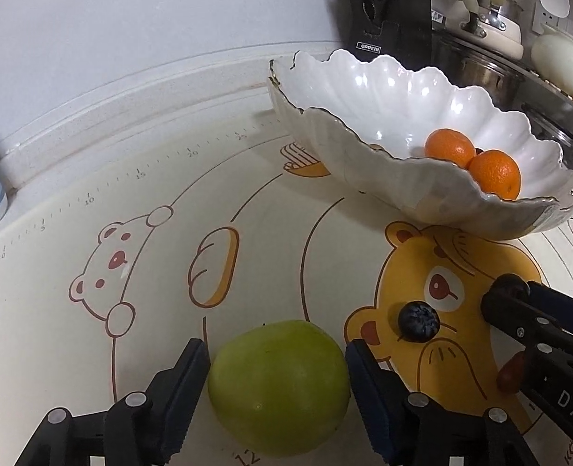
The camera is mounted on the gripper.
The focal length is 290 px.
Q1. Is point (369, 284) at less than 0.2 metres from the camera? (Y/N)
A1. Y

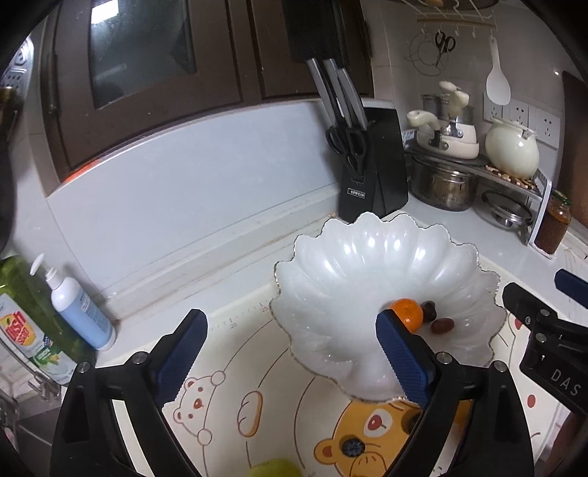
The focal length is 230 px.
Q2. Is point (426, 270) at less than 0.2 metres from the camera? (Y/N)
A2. N

